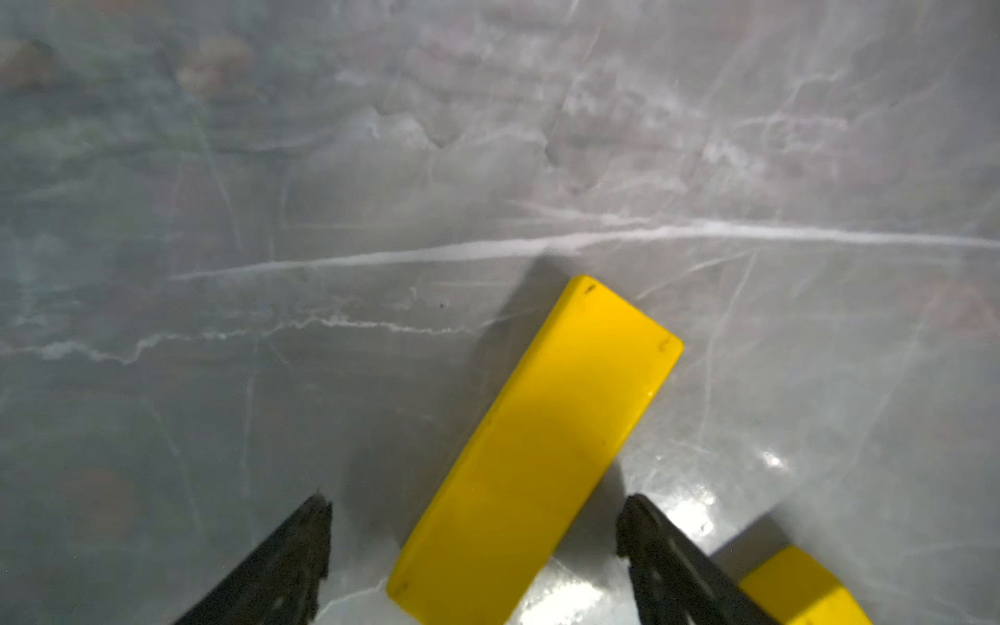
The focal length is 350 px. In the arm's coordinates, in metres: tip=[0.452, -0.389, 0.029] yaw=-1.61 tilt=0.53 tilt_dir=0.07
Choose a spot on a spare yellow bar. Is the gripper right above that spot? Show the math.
Spare yellow bar: pixel (801, 587)
Where the gripper would land: (483, 511)
Offset right in the picture ≈ 0.080 m
Offset up in the picture ≈ -0.015 m
Picture right, in the arm's axes = (cos(yaw), sin(yaw)) = (cos(-1.61), sin(-1.61)) = (-0.039, -0.999)
Picture up, in the arm's axes = (-sin(yaw), cos(yaw)) = (0.999, -0.039)
Move = offset right × picture right + offset up × picture up = 0.080 × (-0.039, -0.999) + (-0.015) × (0.999, -0.039) = (-0.018, -0.079) m
Goal = tip + move = (0.452, -0.389) + (-0.018, -0.079) = (0.434, -0.468) m
Distance to move = √((-0.018)² + (-0.079)²) = 0.081 m
Lined up (within 0.02 m)? 0.081 ≥ 0.02, so no
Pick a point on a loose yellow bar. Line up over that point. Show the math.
Loose yellow bar: pixel (541, 449)
Where the gripper would land: (483, 511)
Offset right in the picture ≈ 0.015 m
Offset up in the picture ≈ 0.018 m
Picture right, in the arm's axes = (cos(yaw), sin(yaw)) = (cos(-1.61), sin(-1.61)) = (-0.039, -0.999)
Picture up, in the arm's axes = (-sin(yaw), cos(yaw)) = (0.999, -0.039)
Move = offset right × picture right + offset up × picture up = 0.015 × (-0.039, -0.999) + 0.018 × (0.999, -0.039) = (0.017, -0.016) m
Goal = tip + move = (0.452, -0.389) + (0.017, -0.016) = (0.469, -0.405) m
Distance to move = √(0.017² + (-0.016)²) = 0.023 m
Lined up to begin with (within 0.02 m)? 0.023 ≥ 0.02, so no
